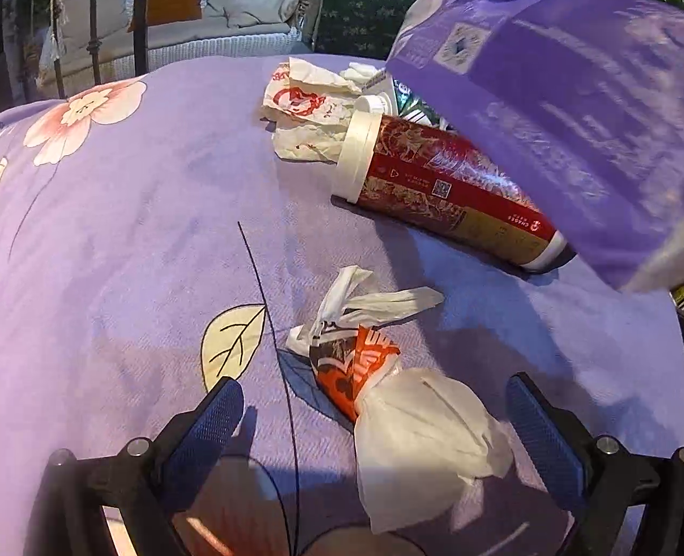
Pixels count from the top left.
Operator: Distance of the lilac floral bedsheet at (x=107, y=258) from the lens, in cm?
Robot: It's 16.1 centimetres away.
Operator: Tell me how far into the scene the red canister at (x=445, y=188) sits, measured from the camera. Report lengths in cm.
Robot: I'd estimate 18.4 centimetres.
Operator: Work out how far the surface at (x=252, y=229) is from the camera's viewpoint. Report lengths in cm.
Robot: 19.3 centimetres from the camera.
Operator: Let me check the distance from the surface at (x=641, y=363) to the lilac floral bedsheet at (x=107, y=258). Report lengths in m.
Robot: roughly 0.376 metres
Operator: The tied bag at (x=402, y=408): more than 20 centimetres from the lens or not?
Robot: no
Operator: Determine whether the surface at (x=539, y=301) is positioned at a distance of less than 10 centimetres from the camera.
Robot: no
